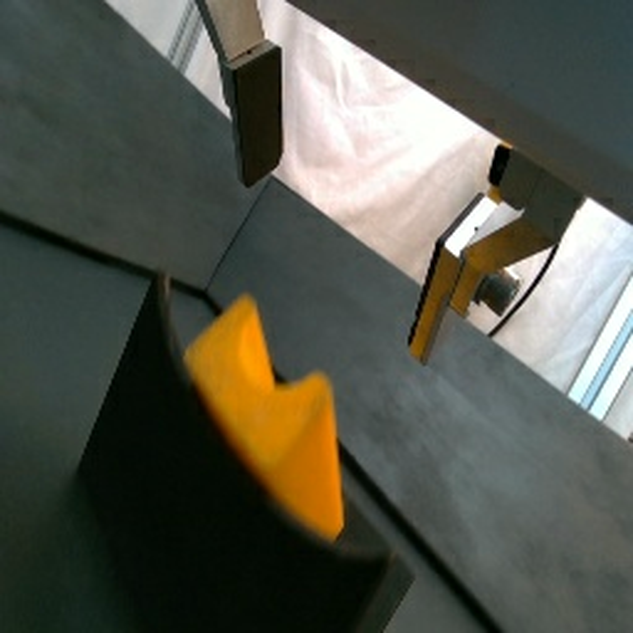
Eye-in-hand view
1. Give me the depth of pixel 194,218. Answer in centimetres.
45.7 centimetres.
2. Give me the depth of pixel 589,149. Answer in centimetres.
6.3 centimetres.
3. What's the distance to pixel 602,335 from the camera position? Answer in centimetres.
43.0 centimetres.
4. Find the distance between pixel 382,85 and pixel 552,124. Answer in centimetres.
65.1 centimetres.
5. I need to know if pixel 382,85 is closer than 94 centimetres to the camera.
Yep.
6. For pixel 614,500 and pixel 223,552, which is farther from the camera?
Pixel 614,500.
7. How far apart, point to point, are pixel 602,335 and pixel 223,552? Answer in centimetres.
47.2 centimetres.
